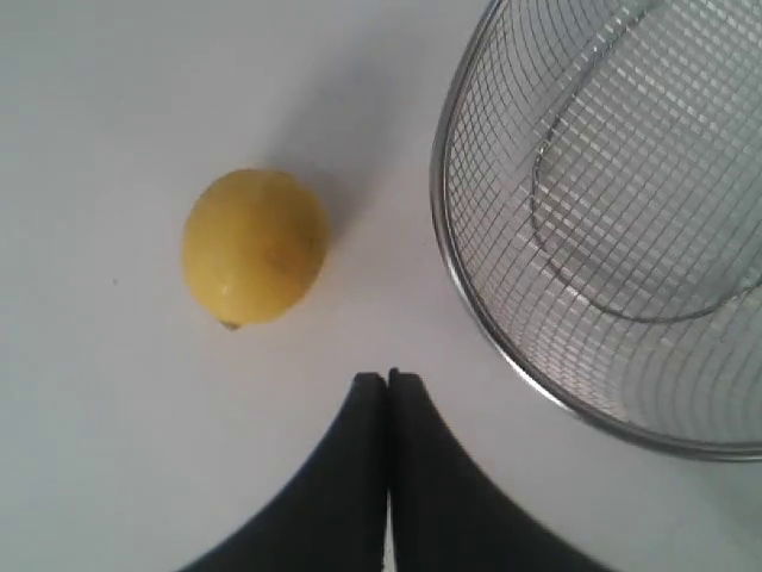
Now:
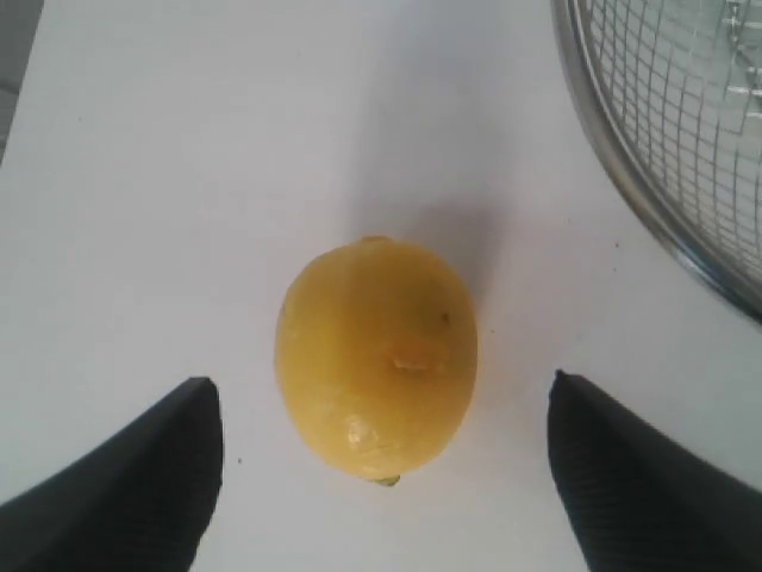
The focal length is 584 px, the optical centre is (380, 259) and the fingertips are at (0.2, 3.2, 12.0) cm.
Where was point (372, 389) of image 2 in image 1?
[250, 263]
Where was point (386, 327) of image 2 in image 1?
[274, 230]
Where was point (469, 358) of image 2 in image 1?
[315, 268]
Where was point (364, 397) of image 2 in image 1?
[244, 266]
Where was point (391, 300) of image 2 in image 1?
[283, 216]
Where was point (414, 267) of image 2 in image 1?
[304, 202]
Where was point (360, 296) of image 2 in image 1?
[265, 205]
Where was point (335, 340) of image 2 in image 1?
[239, 225]
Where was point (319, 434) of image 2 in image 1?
[203, 278]
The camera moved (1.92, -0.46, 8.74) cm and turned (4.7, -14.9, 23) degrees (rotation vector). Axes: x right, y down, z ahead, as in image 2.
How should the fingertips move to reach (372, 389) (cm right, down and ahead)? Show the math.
In image 1: (250, 263)
Lens distortion: small
Without the rotation = (250, 263) rotated by (-4.7, 14.9, -23) degrees = (421, 329)
Parallax in y = 329 - 389 = -60 px
Pixels from centre = 329 - 259 = 70 px
Depth = (focal length * move down - pixels from centre * move ahead) / parallax = (584 * (-0.46) - 70 * 8.74) / (-60) = (-268.64 - 611.8) / (-60) = -880.44 / (-60) = 14.7 cm
Right of the camera = (x - centre x) * depth / focal length = (372 - 380) * 14.7 / 584 = -0.2 cm
Down from the camera = (y - centre y) * depth / focal length = (389 - 259) * 14.7 / 584 = 3.3 cm
Offset = (right, down, depth) - fingertips = (-0.2, 3.3, 14.7) - (0.2, 3.2, 12.0) = (-0.4, 0.1, 2.7) cm
Between the fingers? no
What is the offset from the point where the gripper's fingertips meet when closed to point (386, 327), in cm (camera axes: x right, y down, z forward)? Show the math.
In image 1: (274, 230)
Lens distortion: small
Without the rotation = (274, 230) rotated by (-4.7, 14.9, -23) degrees = (430, 290)
Parallax in x = 430 - 386 = 44 px
Pixels from centre = 430 - 380 = 50 px
Depth = (focal length * move right - pixels from centre * move ahead) / parallax = (584 * 1.92 - 50 * 8.74) / 44 = (1121.28 - 437) / 44 = 684.28 / 44 = 15.6 cm
Right of the camera = (x - centre x) * depth / focal length = (386 - 380) * 15.6 / 584 = 0.2 cm
Down from the camera = (y - centre y) * depth / focal length = (327 - 259) * 15.6 / 584 = 1.8 cm
Offset = (right, down, depth) - fingertips = (0.2, 1.8, 15.6) - (0.2, 3.2, 12.0) = (0.0, -1.4, 3.6) cm
Between the fingers? no
